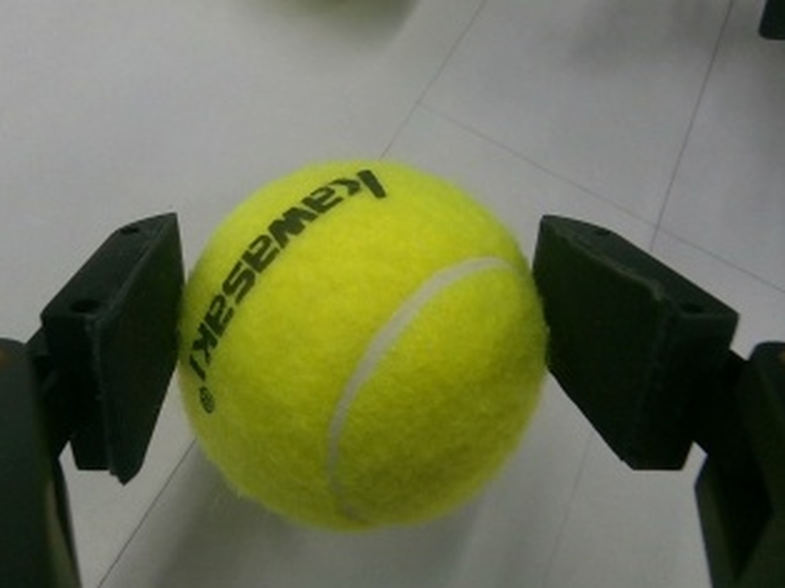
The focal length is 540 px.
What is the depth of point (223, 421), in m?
0.074
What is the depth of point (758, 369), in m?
0.067
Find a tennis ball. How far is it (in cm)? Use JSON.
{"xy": [363, 331], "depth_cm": 6.5}
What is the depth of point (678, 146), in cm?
20.0
